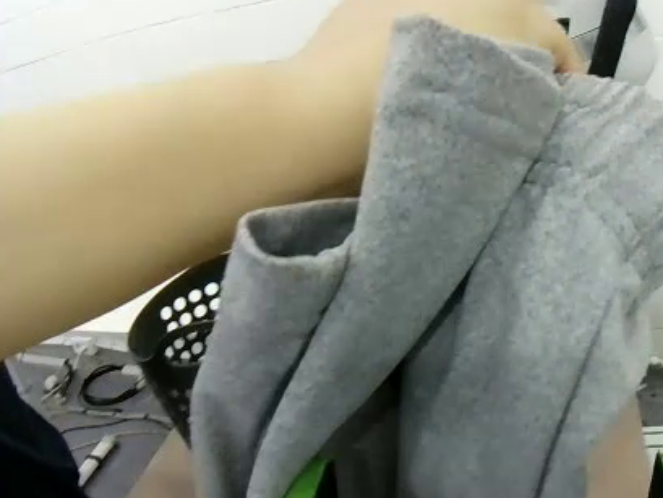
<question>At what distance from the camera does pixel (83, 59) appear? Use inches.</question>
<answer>approx. 75.4 inches</answer>
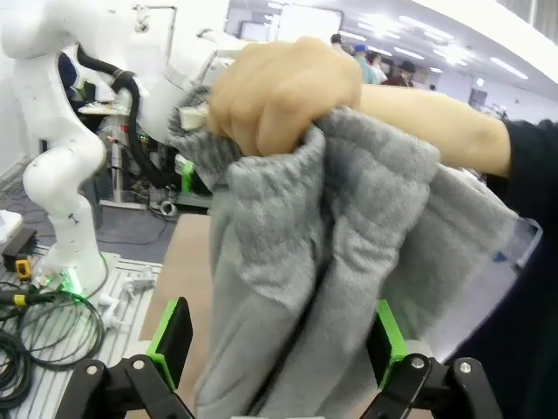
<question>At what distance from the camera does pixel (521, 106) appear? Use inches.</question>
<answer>approx. 179.2 inches</answer>
